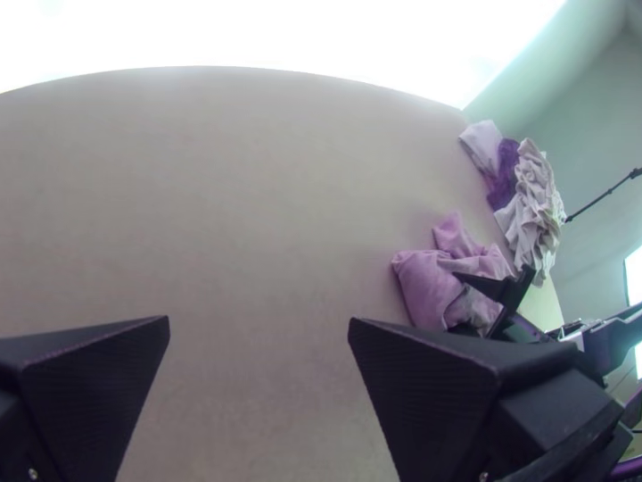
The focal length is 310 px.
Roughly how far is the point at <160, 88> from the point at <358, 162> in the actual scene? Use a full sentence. Taking depth into account, the point at <160, 88> and the point at <358, 162> are 29.1 cm apart.
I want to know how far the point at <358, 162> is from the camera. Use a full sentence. The distance from the camera to the point at <358, 162> is 43.4 cm.
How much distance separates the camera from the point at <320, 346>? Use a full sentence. The point at <320, 346> sits 28.4 cm from the camera.
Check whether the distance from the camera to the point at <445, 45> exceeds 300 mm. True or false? true
